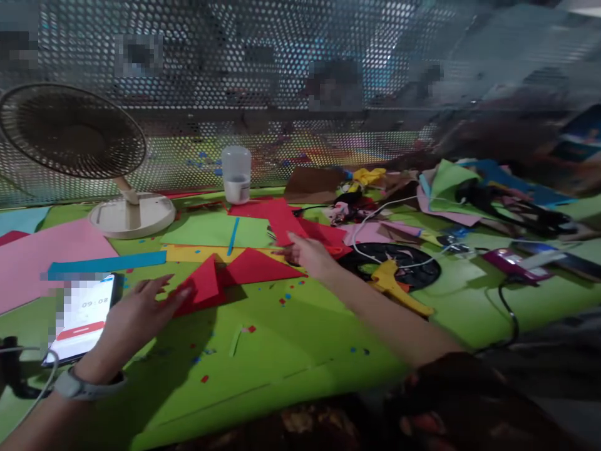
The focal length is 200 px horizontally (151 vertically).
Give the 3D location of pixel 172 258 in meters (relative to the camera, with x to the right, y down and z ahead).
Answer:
(-0.277, 0.095, 0.385)

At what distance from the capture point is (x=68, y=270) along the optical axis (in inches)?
12.08

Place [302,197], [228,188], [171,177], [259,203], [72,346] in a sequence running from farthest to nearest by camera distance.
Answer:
1. [171,177]
2. [302,197]
3. [259,203]
4. [228,188]
5. [72,346]

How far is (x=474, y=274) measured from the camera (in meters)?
0.516

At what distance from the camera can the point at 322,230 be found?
1.751 feet

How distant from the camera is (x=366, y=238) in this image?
0.545m

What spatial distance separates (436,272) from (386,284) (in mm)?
163

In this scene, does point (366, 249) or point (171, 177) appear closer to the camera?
point (366, 249)

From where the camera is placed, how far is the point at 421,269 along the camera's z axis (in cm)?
49.8

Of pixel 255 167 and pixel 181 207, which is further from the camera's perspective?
pixel 255 167

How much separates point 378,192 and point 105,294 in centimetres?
81.1

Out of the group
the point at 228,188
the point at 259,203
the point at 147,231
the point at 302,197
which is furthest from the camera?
the point at 302,197

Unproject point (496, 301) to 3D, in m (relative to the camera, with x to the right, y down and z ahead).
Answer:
(0.375, 0.198, 0.471)

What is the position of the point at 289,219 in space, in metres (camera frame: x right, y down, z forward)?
(-0.029, -0.020, 0.491)

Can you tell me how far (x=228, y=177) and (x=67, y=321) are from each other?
18.46 inches

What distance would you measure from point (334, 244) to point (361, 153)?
68.4 centimetres

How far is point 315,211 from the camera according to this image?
1.984 feet

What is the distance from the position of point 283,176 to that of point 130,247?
21.24 inches

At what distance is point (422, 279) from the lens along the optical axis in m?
0.475

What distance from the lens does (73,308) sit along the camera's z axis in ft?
0.847

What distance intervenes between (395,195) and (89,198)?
91.6 cm

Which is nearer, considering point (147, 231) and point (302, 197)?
point (147, 231)

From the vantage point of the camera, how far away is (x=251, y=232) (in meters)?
0.487
